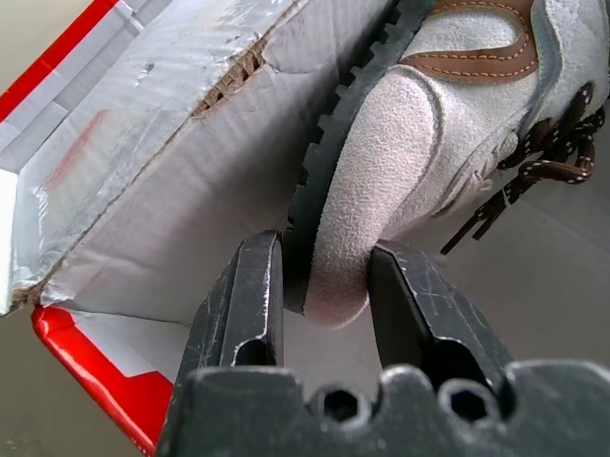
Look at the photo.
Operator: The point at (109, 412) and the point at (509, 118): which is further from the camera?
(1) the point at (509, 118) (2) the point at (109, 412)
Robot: 1
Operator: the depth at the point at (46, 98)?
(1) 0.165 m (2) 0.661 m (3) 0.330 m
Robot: 1
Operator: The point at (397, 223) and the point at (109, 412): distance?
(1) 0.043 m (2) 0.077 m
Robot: 2
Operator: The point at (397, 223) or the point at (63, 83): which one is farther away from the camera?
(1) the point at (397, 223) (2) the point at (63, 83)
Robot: 2
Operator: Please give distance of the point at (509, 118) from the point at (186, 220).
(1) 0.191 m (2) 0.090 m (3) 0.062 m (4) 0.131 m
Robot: 2
